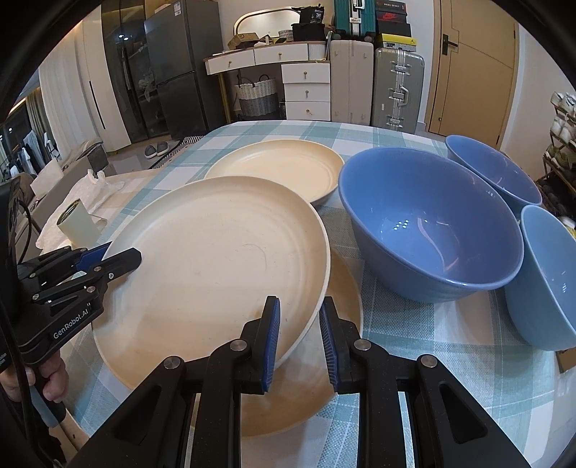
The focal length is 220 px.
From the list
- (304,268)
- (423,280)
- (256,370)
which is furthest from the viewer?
(304,268)

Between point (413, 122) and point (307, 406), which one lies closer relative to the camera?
point (307, 406)

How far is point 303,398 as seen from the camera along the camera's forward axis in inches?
5.51

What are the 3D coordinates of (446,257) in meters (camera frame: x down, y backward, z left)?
(0.010, -0.210, -0.167)

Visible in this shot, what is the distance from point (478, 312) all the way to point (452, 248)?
0.266 feet

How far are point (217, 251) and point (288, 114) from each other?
1.934 meters

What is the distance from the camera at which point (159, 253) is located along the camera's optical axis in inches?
7.37

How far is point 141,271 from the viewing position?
0.172 meters

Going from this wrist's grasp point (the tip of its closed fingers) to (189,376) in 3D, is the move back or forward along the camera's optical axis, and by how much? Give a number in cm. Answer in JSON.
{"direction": "back", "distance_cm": 6.7}

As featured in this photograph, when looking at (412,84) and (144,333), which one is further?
(412,84)

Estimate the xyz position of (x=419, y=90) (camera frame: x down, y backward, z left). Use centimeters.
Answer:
(-120.9, -117.8, -92.4)

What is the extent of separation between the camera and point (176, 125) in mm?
1865

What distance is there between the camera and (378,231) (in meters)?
0.229

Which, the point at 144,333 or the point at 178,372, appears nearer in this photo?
the point at 178,372

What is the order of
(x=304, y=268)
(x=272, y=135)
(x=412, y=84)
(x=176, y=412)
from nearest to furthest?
(x=176, y=412), (x=304, y=268), (x=272, y=135), (x=412, y=84)

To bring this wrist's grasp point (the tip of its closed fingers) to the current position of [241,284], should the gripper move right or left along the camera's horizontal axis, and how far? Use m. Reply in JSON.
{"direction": "left", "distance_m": 0.047}

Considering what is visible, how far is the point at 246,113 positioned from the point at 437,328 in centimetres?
216.6

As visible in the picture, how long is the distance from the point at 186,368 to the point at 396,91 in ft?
6.192

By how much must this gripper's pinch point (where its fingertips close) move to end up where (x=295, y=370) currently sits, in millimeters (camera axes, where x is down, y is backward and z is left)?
(61, -28, 4)

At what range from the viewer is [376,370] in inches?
2.42

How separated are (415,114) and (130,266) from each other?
194.1 centimetres

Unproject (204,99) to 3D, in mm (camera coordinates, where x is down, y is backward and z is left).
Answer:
(-1437, -1622, 909)

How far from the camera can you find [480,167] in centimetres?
28.1

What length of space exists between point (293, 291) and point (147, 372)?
0.132 meters

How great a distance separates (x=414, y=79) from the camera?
1.118 metres

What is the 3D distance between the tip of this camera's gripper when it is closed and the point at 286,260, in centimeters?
5.4

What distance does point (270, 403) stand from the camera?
139mm
